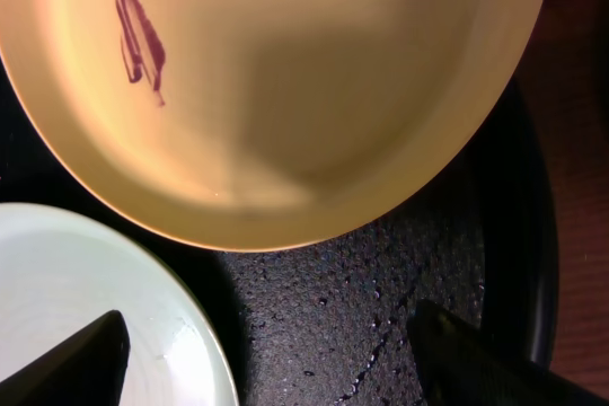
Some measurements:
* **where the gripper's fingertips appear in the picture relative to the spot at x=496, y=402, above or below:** above
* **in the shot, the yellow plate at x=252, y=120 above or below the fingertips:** above
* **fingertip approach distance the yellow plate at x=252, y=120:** 72 mm
